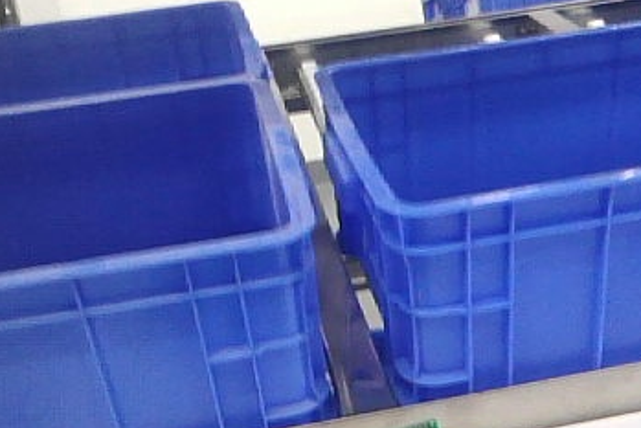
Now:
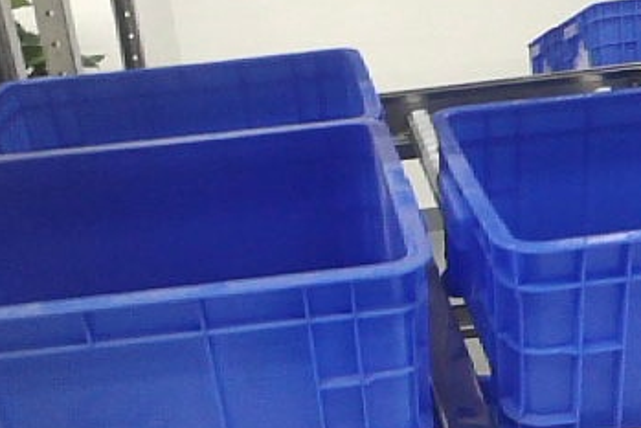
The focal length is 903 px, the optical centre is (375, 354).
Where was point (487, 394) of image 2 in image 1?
[382, 355]
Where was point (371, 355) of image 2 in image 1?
[260, 325]
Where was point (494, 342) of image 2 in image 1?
[386, 303]
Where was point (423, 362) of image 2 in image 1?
[315, 328]
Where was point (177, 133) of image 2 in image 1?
[51, 94]
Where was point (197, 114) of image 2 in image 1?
[72, 74]
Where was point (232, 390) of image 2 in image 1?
[117, 369]
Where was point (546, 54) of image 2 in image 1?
out of view
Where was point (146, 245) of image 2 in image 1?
[22, 217]
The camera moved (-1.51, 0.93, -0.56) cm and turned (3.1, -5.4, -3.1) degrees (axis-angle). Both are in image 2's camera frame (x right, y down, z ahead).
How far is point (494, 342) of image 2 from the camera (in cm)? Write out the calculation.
Match in image 1: (386, 303)
Lens distortion: small
Without the rotation = (386, 303) rotated by (-3.1, 5.4, 3.1) degrees = (473, 355)
Shift in x = 473 - 494 = -21 px
Pixels from centre = 473 - 375 = 98 px
Depth = (focal length × move right - pixels from centre × move ahead) / shift = (903 × (-1.51) - 98 × (-0.56)) / (-21) = (-1363.53 - (-54.88)) / (-21) = -1308.65 / (-21) = 62.3 cm
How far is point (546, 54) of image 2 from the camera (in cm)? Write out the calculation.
Match in image 1: out of view, so can't triangulate
Estimated depth ≈ 235.9 cm
